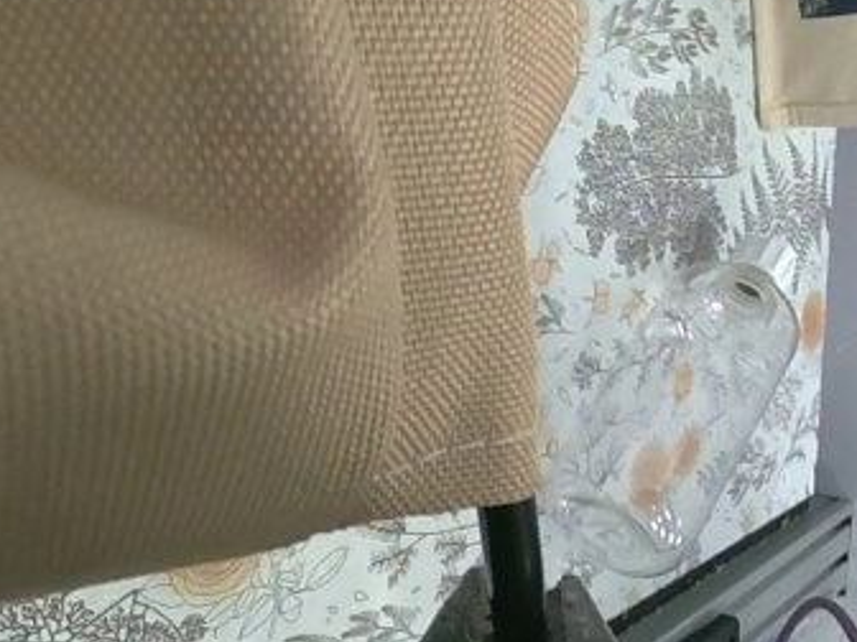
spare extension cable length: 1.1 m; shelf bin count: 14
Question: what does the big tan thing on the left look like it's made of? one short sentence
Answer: It looks like a coarse woven fabric.

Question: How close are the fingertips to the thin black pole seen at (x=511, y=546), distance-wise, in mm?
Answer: 36

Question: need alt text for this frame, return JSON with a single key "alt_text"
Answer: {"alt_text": "Close-up of tan woven fabric with a black rod at its lower edge, beside a clear bottle on a botanical-print surface"}

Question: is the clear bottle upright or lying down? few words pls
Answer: lying on its side

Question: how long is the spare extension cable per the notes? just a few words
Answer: 1.1 m

